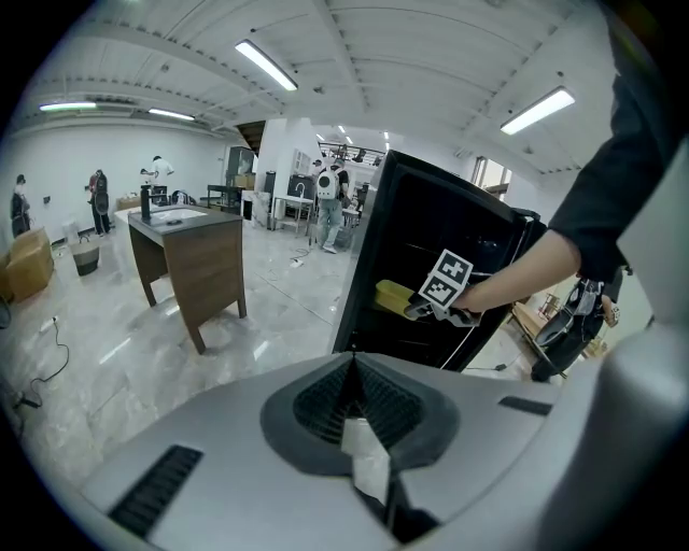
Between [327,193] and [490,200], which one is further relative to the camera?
[327,193]

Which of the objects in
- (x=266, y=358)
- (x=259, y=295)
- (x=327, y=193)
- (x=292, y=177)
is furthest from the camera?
(x=292, y=177)

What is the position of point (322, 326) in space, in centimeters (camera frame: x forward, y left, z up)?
(124.5, 19.3, -41.5)

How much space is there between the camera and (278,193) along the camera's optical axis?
319.6 cm

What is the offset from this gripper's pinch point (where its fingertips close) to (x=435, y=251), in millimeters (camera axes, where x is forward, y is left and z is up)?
(296, -232, 116)

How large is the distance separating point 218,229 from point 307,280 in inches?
46.94

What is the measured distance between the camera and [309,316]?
4.301 ft

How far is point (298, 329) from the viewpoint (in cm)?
115.9

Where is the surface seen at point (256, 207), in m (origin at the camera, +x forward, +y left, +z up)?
(3.031, 1.898, 1.424)

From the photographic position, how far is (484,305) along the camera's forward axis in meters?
0.250

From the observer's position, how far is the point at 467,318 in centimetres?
29.5

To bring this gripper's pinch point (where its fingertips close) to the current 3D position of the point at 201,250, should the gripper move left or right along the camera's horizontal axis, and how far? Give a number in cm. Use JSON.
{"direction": "left", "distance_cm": 70.2}

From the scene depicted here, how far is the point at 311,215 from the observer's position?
3455 millimetres

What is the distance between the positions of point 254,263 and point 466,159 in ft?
22.488

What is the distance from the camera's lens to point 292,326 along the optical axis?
1.172m

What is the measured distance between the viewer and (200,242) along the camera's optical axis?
1.976 ft

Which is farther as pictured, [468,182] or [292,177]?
[292,177]

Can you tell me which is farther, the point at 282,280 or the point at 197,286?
the point at 282,280

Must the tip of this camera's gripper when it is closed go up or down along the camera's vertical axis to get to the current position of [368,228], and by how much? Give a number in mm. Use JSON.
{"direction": "up", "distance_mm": 142}

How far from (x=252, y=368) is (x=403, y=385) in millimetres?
1052

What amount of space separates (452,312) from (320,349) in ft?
3.133

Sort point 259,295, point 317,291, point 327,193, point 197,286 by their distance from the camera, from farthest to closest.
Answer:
point 327,193, point 317,291, point 259,295, point 197,286

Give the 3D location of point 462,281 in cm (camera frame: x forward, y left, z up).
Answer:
(24.9, -20.2, -1.2)

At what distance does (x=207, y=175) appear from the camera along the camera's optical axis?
3.256 m

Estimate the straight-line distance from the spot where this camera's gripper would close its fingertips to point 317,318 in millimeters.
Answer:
1279

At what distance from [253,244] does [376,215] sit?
2631 mm

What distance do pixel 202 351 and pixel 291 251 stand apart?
190.1 centimetres
